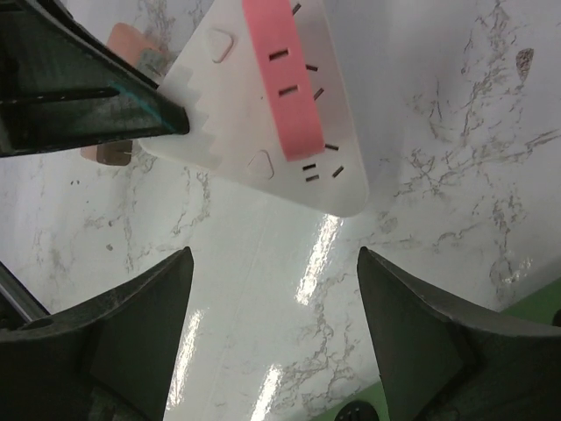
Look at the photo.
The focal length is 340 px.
Compared with the jaws, the green power strip is off to the right.
Looking down the gripper's axis, the fingertips are behind the pink USB plug block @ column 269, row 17 by 1.7 inches.
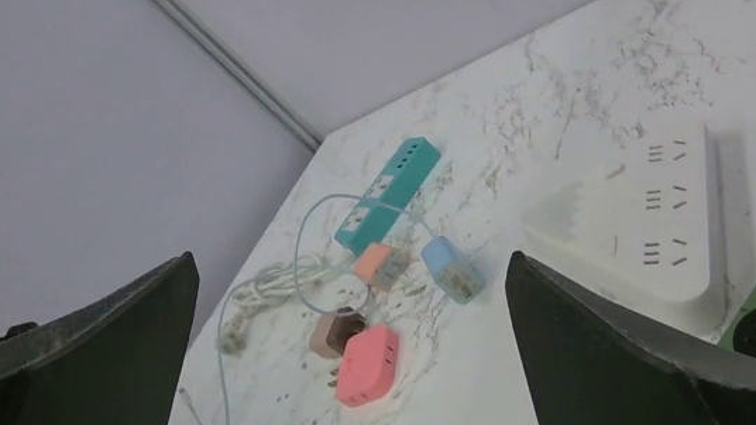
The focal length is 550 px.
Compared with the jaws, the pink adapter is off to the right.
Looking down the gripper's axis, the fingertips are behind the pink adapter by 4.7 inches.
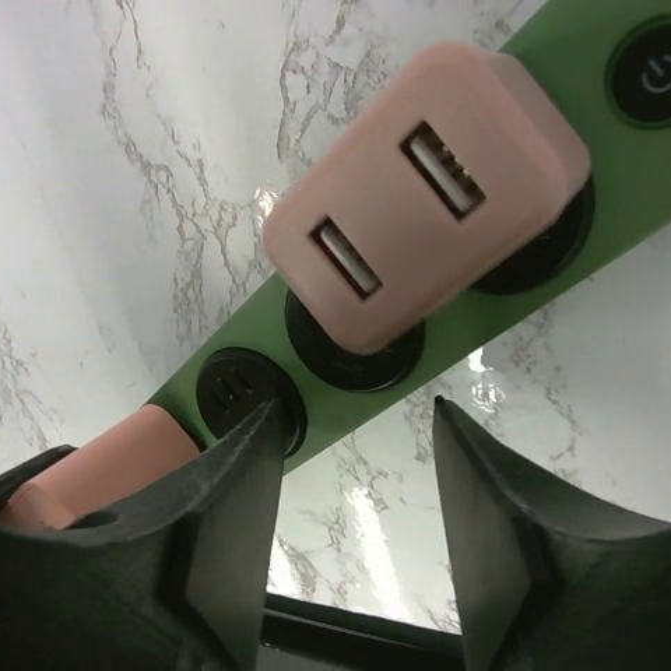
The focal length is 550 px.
Compared with the jaws, the green socket strip is off to the right.
Looking down the gripper's axis, the fingertips are behind the green socket strip by 0.5 inches.
